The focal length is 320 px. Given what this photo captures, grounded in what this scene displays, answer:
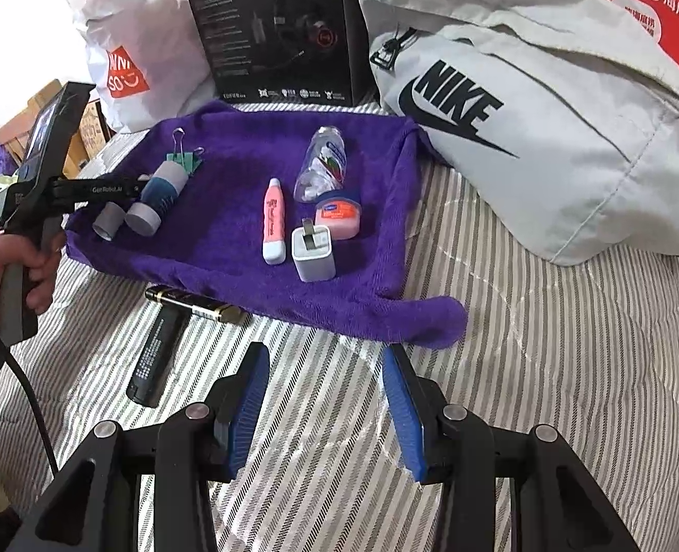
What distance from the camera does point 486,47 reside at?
7.21 inches

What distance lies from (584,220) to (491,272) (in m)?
0.08

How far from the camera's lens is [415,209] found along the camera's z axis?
10.26 inches

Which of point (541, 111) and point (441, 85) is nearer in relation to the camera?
point (541, 111)

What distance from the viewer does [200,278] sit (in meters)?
0.20

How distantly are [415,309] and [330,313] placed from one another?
4.7cm

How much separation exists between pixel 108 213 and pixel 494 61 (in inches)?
14.97

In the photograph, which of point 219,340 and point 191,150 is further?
point 191,150

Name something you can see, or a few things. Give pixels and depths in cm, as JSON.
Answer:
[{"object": "striped bedding", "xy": [552, 384], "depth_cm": 17.0}]

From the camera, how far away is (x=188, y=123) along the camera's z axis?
12.84 inches

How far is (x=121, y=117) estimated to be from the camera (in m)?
0.38

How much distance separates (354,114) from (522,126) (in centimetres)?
16.7

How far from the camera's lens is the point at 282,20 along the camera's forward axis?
27.7 cm

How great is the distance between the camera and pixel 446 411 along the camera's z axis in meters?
0.08

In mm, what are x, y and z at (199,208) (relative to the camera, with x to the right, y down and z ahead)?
(-134, -65, 279)

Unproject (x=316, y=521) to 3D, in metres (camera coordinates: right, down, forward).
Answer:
(-0.012, 0.140, 0.141)

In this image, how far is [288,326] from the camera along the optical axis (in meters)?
0.21

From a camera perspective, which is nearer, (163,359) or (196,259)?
(163,359)
